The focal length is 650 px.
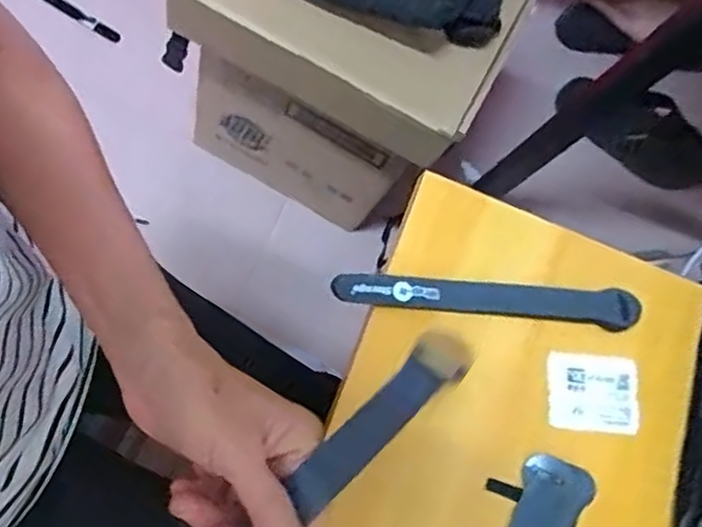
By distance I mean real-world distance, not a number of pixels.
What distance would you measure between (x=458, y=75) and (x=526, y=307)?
12.13 inches

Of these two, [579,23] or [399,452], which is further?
[579,23]

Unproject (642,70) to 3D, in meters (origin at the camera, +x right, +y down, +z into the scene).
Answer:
(0.426, -0.288, 1.152)

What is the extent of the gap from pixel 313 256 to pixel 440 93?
39.0cm

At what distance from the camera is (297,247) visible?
1.017 meters

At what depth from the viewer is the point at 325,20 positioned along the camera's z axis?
0.670 m

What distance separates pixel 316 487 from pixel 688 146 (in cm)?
105.7

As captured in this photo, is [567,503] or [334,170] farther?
[334,170]

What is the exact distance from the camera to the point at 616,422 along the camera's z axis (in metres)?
0.470

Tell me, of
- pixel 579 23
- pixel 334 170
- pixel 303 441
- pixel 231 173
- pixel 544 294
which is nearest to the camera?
pixel 303 441

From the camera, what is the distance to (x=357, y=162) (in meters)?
0.826

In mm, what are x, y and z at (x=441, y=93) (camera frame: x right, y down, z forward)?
(78, -161, 676)

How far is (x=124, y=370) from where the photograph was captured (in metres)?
0.285

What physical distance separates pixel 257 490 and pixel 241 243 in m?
0.800

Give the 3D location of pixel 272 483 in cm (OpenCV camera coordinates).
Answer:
(-3.4, 9.4, 26.9)

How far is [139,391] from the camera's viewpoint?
0.911 feet

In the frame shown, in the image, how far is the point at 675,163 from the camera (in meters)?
1.199

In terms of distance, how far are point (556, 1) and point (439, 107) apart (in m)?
0.668

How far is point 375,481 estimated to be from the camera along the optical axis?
418mm

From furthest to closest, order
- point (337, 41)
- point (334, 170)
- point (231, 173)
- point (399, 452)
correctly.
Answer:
point (231, 173) > point (334, 170) > point (337, 41) > point (399, 452)

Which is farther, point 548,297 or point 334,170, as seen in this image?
point 334,170

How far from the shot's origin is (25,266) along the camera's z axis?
0.303m

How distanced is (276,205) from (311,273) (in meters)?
0.123
